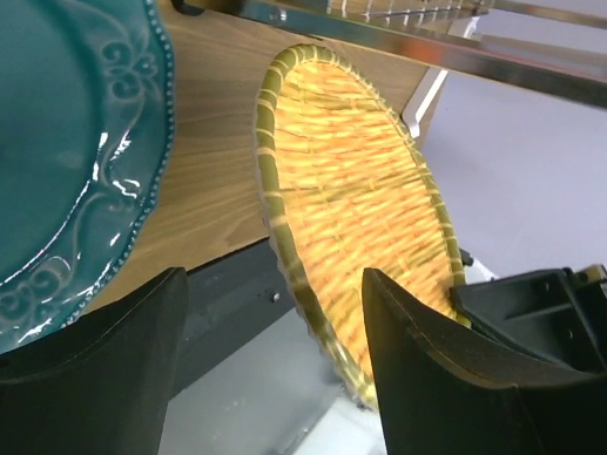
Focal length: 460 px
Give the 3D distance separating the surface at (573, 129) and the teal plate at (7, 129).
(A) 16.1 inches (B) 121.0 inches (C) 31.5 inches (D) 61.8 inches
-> (C) 31.5 inches
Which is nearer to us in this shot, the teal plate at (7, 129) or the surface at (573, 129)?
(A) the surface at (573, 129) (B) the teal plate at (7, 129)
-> (B) the teal plate at (7, 129)
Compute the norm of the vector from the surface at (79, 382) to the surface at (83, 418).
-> 0.3 inches.
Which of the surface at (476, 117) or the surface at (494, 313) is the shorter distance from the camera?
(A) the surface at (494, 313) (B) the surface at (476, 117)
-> (A) the surface at (494, 313)
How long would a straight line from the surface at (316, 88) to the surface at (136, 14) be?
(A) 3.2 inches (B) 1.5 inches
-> (A) 3.2 inches
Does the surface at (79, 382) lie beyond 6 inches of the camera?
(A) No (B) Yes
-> (A) No
